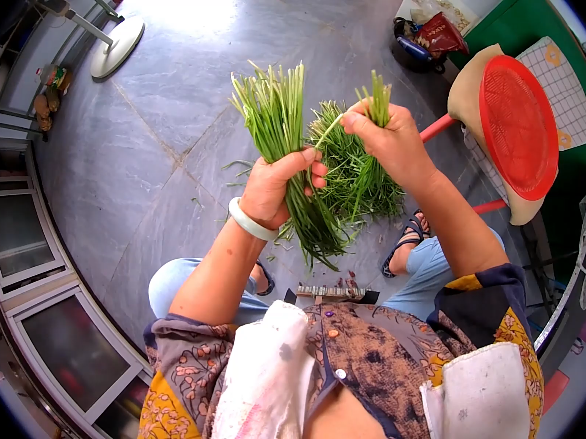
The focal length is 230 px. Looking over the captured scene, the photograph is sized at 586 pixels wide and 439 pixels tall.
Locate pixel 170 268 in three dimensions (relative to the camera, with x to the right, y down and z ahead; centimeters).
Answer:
(-19.6, 8.0, 31.7)

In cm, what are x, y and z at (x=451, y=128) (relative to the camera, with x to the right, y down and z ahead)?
(63.3, -35.9, 67.6)

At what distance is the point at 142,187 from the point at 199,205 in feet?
0.909

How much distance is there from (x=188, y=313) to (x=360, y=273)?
61.6 centimetres

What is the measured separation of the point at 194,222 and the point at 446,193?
74.7cm

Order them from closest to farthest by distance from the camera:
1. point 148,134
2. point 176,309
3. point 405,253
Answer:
point 176,309, point 405,253, point 148,134

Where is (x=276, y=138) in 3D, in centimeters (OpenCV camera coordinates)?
(-1.9, -9.4, 25.0)

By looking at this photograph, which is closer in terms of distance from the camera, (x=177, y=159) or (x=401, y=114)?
(x=401, y=114)

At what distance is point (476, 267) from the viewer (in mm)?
218

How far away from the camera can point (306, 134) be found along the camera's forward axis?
69.2 centimetres

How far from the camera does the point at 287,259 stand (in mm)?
749

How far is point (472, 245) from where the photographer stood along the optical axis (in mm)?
215

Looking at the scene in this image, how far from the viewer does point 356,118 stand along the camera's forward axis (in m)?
0.226

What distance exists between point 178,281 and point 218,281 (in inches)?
3.80

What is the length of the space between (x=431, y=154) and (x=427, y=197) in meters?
0.560

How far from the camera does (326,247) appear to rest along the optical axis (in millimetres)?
355

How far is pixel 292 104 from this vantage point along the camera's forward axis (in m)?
0.234

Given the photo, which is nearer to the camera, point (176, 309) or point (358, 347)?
point (358, 347)

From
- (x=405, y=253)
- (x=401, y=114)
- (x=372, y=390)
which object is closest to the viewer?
(x=372, y=390)

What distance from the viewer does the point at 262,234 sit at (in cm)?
27.5

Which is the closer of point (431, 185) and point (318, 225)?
point (431, 185)

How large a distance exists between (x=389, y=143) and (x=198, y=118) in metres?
0.723

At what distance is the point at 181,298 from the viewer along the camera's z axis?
255mm
